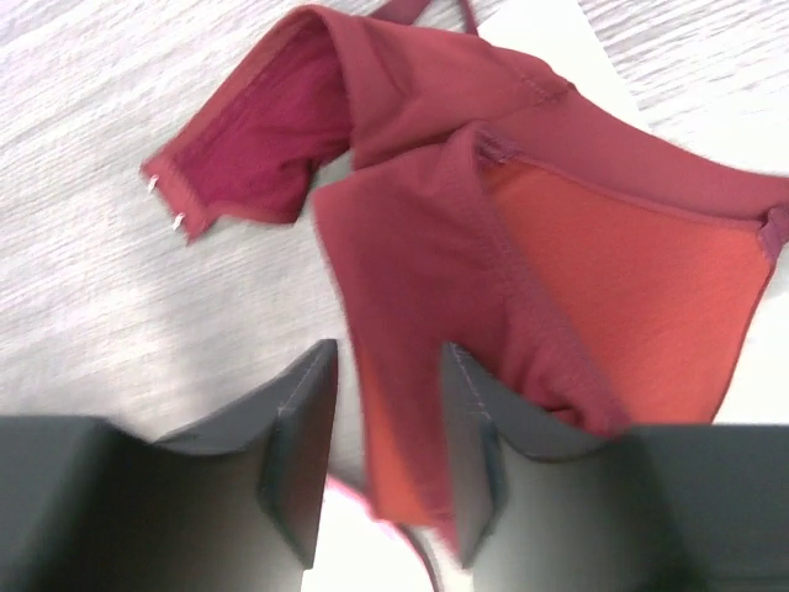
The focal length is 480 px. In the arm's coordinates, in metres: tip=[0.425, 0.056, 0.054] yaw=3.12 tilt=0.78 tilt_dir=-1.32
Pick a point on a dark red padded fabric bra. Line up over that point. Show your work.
Dark red padded fabric bra: at (508, 222)
Spot straight below the gripper: (390, 350)
Error right in the picture: about 0.034 m
Error up in the picture: about 0.041 m
Picture right, in the arm's axes = (cos(yaw), sin(yaw)) = (cos(3.12), sin(3.12)) = (-1.000, 0.022)
Picture up, in the arm's axes = (-sin(yaw), cos(yaw)) = (-0.022, -1.000)
Move = error right * picture right + error up * picture up = 0.034 * (-1.000, 0.022) + 0.041 * (-0.022, -1.000) = (-0.035, -0.040) m
Goal = tip + move = (0.425, 0.056) + (-0.035, -0.040) = (0.390, 0.016) m
Distance to move = sqrt((-0.035)^2 + (-0.040)^2) = 0.053 m
Lined up before the move (within 0.02 m)? 0.053 >= 0.02, so no
